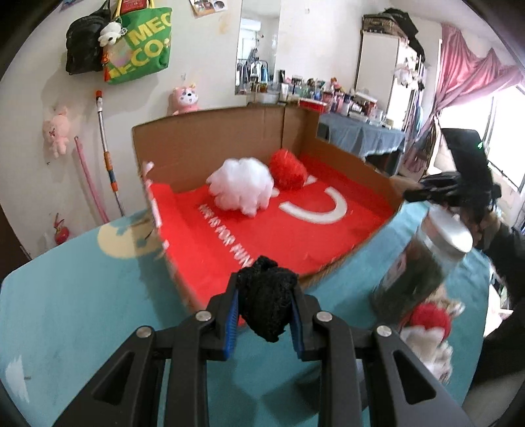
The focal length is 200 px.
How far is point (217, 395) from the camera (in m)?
0.124
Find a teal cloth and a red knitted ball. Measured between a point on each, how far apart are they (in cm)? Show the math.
Teal cloth: pixel (104, 306), depth: about 16.6 cm
Red knitted ball: pixel (288, 172), depth: about 34.8 cm
Difference in the image plane: about 29.7 cm
Depth difference = 34.8 - 16.6 = 18.2 cm
Distance = sqrt(difference in the image plane^2 + depth difference^2) = sqrt(29.7^2 + 18.2^2) = 34.8 cm
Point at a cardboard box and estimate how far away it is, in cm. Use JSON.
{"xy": [186, 147], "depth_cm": 29.0}
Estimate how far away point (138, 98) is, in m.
0.756
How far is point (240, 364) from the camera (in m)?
0.149
